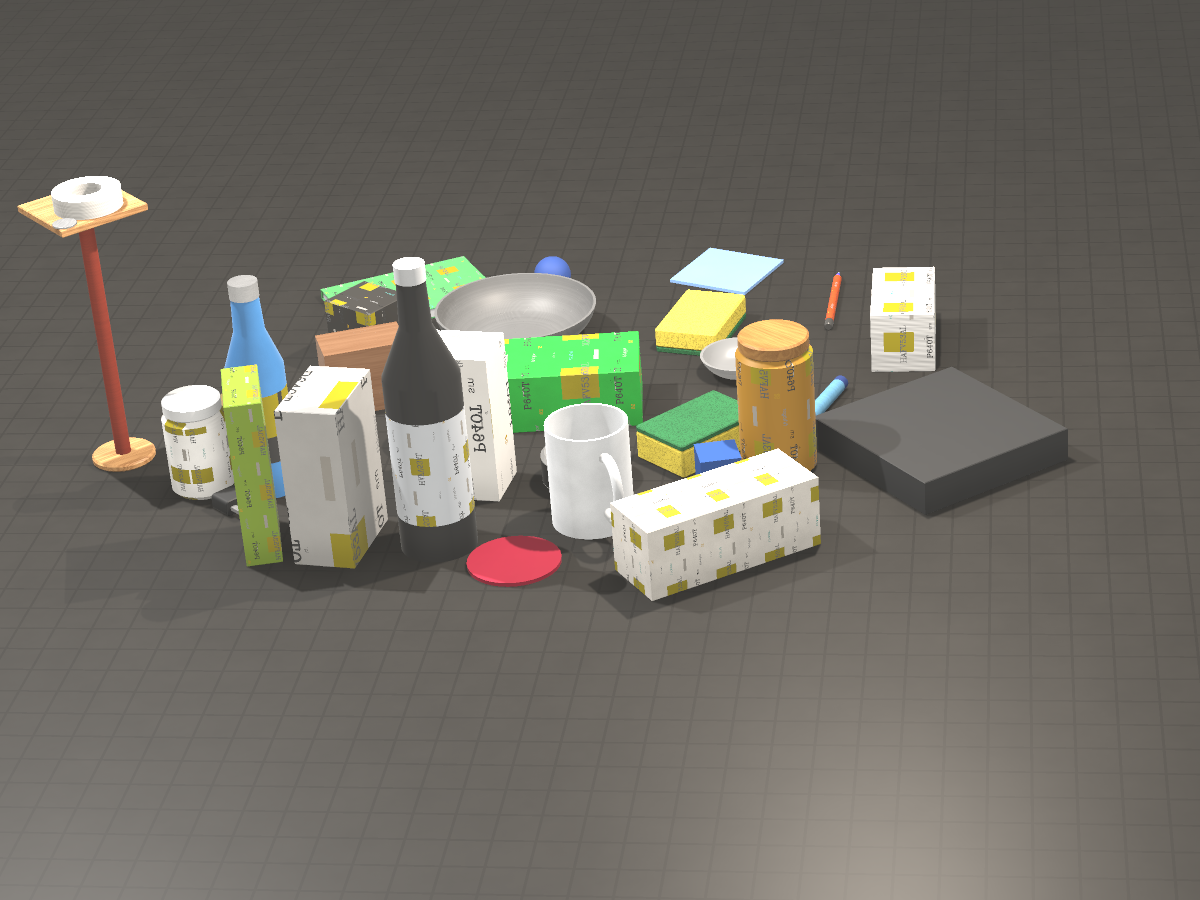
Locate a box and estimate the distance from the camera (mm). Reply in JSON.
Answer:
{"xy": [940, 439], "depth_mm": 2814}

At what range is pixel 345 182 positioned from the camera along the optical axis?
3640mm

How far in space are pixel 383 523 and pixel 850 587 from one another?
485mm

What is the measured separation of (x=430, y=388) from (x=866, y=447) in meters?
0.456

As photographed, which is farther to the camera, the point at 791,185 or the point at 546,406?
the point at 791,185

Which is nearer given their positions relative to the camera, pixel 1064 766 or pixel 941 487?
pixel 1064 766

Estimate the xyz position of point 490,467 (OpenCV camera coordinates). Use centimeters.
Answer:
(-11.0, 1.8, 282.3)

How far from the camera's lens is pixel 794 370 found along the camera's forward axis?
2776 mm

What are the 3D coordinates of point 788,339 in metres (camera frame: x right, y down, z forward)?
(0.186, -0.109, 2.781)

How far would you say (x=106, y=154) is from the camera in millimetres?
3792

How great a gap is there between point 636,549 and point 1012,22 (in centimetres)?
162.8

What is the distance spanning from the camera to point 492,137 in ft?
12.291

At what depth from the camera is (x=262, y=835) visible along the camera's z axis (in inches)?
92.50

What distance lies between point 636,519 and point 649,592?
70 millimetres

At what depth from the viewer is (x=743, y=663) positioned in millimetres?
2535

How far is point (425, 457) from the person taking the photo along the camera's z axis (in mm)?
2685

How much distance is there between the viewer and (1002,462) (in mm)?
2783

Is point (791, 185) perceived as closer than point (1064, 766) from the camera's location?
No

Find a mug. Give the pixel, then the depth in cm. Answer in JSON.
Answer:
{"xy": [587, 467], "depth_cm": 272.1}
